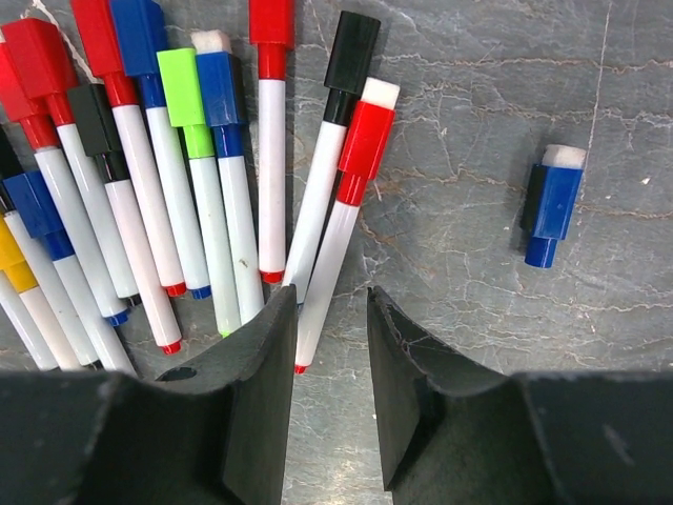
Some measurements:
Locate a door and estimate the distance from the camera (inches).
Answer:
This photo doesn't show any door.
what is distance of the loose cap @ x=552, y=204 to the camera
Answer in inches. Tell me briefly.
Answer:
Looks like 5.2 inches.
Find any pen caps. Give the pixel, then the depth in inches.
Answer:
x=367, y=137, 5.3 inches
